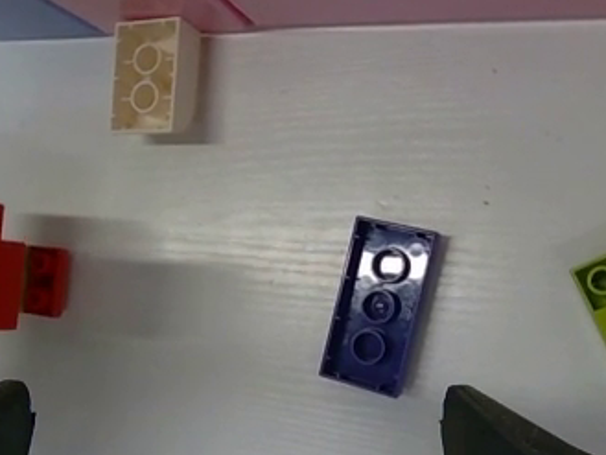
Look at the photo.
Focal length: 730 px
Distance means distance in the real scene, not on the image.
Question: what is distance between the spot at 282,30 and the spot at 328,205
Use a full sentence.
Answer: From the spot at 282,30 to the spot at 328,205 it is 7.7 cm.

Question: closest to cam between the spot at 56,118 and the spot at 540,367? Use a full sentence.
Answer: Comparing the spot at 56,118 and the spot at 540,367, the smaller distance from the camera belongs to the spot at 540,367.

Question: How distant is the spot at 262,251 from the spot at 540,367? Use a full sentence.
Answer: As the crow flies, the spot at 540,367 to the spot at 262,251 is 11.8 cm.

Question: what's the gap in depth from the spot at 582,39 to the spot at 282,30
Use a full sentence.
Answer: The range offset of the spot at 282,30 beyond the spot at 582,39 is 4.1 cm.

